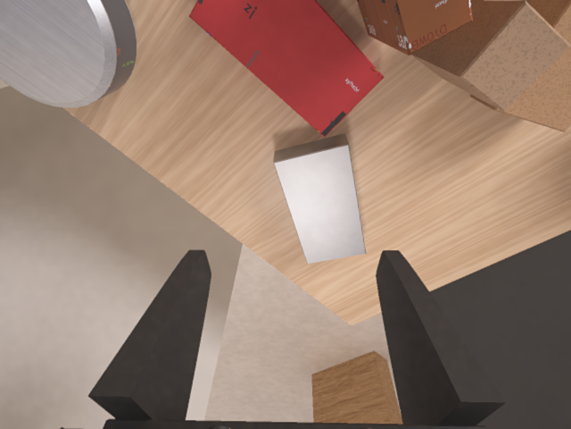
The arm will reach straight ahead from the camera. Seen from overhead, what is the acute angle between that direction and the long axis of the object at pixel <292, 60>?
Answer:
About 52 degrees
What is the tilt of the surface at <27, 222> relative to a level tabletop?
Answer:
About 90 degrees
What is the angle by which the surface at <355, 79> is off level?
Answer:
About 0 degrees
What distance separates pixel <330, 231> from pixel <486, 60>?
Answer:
About 0.155 metres
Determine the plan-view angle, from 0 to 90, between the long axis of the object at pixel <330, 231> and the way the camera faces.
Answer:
About 18 degrees
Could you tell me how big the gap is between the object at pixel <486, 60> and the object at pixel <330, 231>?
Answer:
About 0.062 metres
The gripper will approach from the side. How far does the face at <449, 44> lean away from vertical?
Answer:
About 0 degrees
